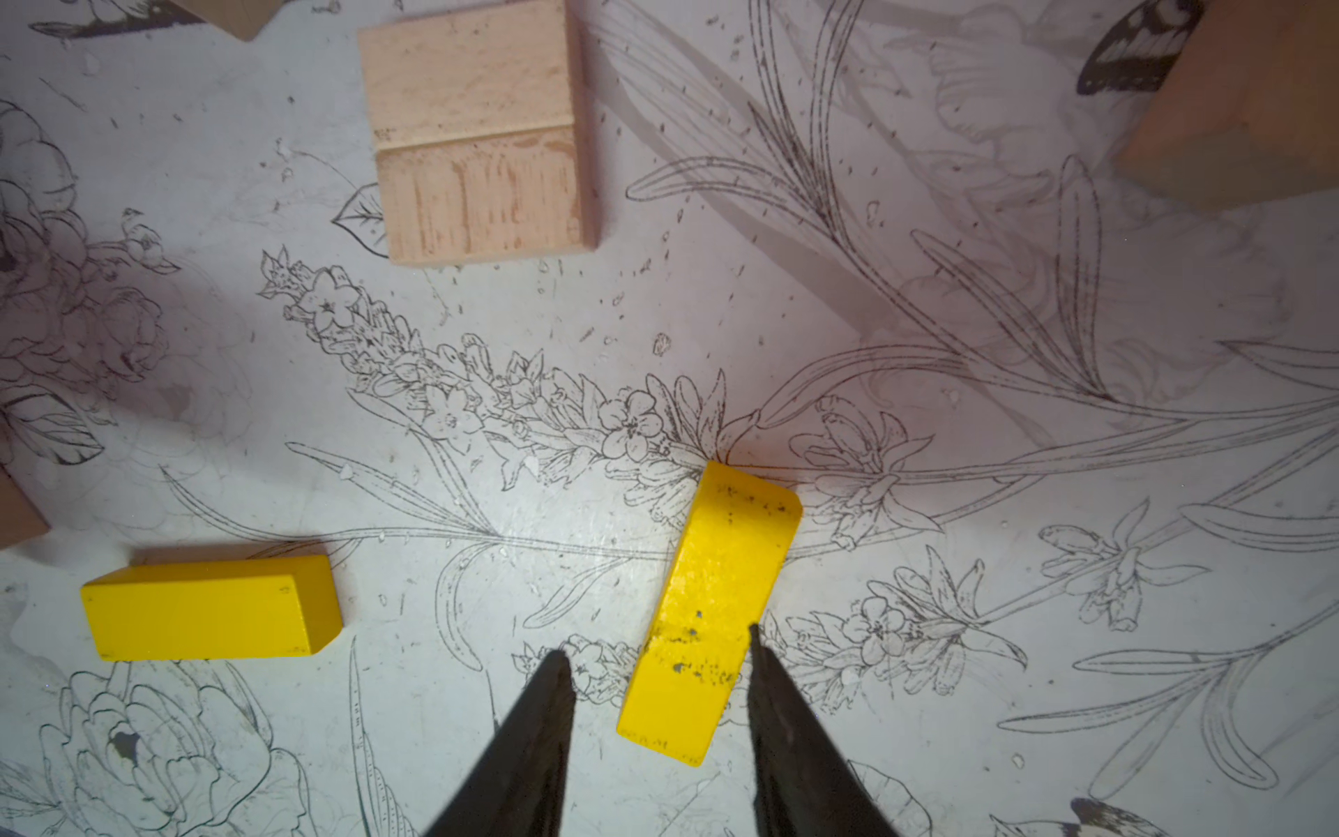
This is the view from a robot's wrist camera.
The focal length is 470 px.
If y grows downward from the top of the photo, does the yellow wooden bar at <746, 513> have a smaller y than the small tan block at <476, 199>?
no
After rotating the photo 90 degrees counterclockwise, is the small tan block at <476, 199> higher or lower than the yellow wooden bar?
lower
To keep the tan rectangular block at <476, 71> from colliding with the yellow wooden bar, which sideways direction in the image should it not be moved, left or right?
right
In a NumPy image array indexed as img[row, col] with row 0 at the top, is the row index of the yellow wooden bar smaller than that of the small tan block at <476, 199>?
no
